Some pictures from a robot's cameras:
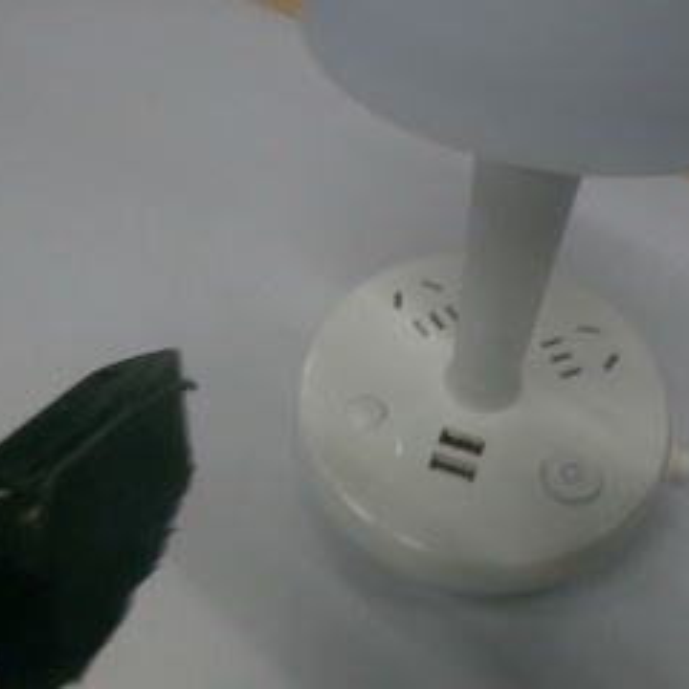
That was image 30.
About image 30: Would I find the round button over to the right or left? right
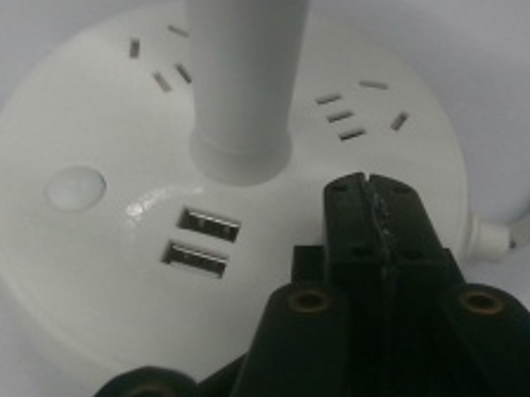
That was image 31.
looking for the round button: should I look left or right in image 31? left
